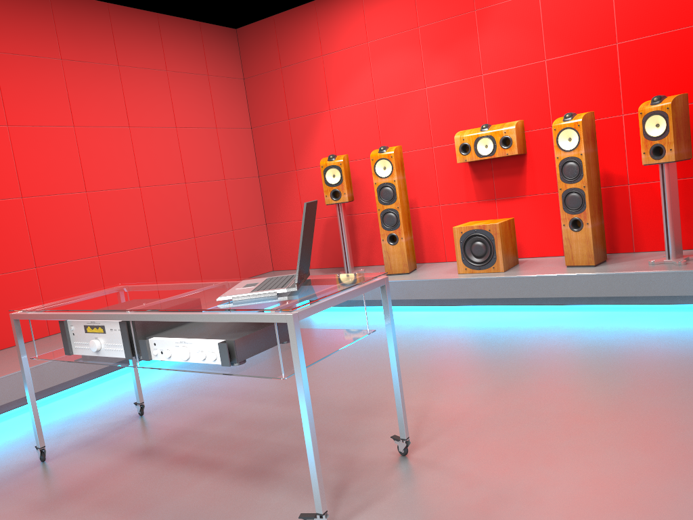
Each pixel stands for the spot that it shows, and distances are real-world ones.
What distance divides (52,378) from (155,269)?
5.69 feet

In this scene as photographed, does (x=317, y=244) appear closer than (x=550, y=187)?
No

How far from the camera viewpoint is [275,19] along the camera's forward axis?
5802mm

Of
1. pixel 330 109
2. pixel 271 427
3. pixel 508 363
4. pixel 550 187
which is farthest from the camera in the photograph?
pixel 330 109

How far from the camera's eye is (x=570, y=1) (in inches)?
172

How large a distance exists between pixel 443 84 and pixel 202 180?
92.6 inches

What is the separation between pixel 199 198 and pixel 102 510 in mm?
3777

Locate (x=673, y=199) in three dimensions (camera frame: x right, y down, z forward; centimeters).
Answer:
(207, -38, 380)

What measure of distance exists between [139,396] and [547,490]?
205 cm

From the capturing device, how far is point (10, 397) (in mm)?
3307

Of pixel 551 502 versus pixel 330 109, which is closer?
pixel 551 502

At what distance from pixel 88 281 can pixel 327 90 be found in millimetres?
2712

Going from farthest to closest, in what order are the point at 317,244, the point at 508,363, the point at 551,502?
the point at 317,244 → the point at 508,363 → the point at 551,502

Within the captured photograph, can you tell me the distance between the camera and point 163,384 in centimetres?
360

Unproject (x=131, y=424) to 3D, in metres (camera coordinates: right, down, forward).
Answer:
(-1.06, 0.81, 2.96)

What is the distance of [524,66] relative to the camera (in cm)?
461

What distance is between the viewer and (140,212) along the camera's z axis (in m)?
5.02

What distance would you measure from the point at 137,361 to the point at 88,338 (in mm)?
314

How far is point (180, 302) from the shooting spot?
2096mm

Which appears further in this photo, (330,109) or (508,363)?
(330,109)

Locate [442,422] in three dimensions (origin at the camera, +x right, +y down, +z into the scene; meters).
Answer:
(0.39, 0.67, 2.47)

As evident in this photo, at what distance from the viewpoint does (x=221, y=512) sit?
1.99 meters

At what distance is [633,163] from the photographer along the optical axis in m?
4.31
